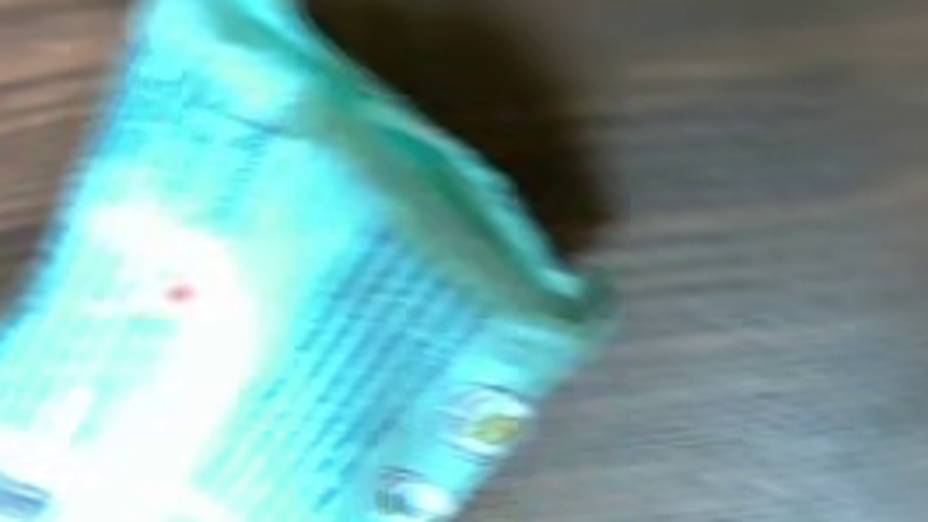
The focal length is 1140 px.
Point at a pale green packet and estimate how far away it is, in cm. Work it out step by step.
Position in the image: (253, 383)
Endpoints: (67, 193), (502, 455)
Apparent size = sqrt((502 - 67)**2 + (455 - 193)**2) = 508 px
True size ~ 6.9 cm
Distance from the camera = focal length * true size / apparent size = 1140 * 6.9 / 508 = 15.5 cm
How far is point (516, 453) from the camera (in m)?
0.19
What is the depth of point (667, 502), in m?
0.19
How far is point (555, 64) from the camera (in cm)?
15.9
